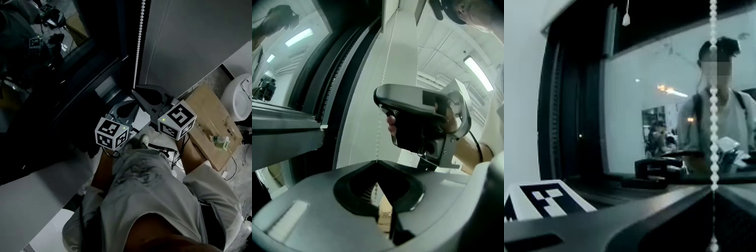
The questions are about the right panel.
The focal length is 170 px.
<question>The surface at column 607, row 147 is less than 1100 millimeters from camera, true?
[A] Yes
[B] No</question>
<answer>[A] Yes</answer>
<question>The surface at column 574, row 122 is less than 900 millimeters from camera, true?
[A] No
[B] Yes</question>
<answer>[B] Yes</answer>
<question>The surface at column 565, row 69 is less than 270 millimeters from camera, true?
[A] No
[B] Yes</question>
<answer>[A] No</answer>
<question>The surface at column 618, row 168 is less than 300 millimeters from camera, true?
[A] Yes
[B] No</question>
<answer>[B] No</answer>
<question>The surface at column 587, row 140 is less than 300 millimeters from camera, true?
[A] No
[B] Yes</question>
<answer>[A] No</answer>
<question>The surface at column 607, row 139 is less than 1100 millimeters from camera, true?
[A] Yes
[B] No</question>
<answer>[A] Yes</answer>
